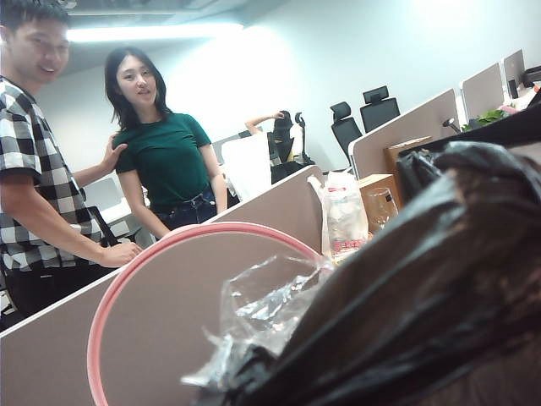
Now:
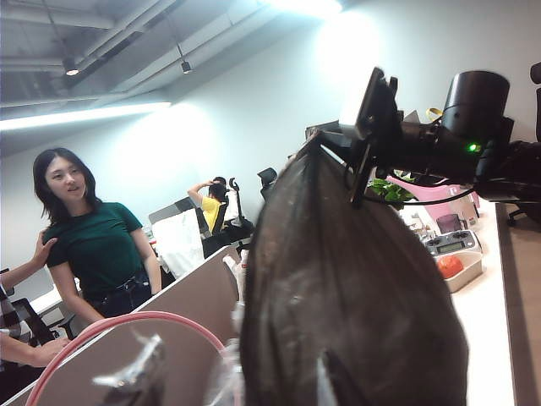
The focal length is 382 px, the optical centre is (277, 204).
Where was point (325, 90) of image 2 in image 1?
[417, 18]
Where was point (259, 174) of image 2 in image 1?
[331, 108]
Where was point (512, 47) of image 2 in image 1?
out of view
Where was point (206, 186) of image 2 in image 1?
[270, 119]
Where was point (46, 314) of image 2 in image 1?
[114, 225]
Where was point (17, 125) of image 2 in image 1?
[92, 37]
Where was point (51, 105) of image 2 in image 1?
[125, 19]
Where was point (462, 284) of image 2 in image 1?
out of view
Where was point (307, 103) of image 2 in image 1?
[393, 33]
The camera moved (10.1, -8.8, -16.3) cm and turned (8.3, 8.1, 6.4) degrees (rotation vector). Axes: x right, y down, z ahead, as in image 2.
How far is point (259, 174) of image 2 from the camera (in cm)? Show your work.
Same point in image 1: (331, 108)
Lens distortion: small
Corrected for the turn = (331, 108) rotated by (-8.3, -8.1, -6.4) degrees = (268, 163)
Disparity in y = 163 - 174 = -11 px
Pixels from centre = 163 - 204 = -41 px
Depth = (focal length × move down - pixels from centre × move ahead) / disparity = (382 × (-8.8) - (-41) × (-16.3)) / (-11) = (-3361.6 - 668.3) / (-11) = -4029.9 / (-11) = 366.4 cm
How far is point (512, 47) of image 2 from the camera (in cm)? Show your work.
Same point in image 1: out of view, so can't triangulate
Depth by eye ≈ 366.6 cm
